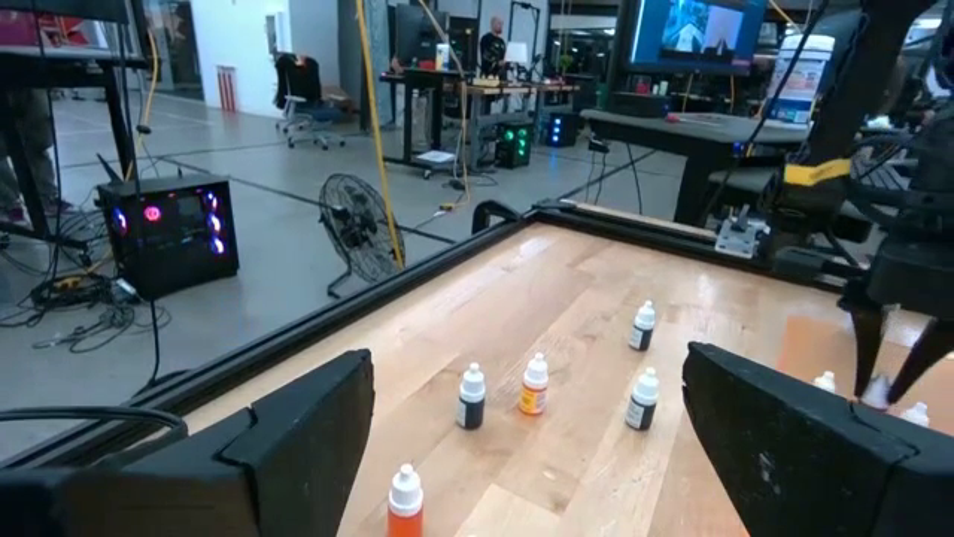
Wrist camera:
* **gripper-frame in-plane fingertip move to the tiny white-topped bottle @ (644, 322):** 5.7 inches to the right; 5.7 inches down
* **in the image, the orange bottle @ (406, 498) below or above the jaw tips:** Below
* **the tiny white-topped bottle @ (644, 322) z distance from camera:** 18.1 inches
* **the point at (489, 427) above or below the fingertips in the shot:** Below
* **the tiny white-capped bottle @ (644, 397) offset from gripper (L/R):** 4.3 inches to the right
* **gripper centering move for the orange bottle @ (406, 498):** 2.0 inches to the left; 5.6 inches down
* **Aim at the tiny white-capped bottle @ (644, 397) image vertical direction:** Down
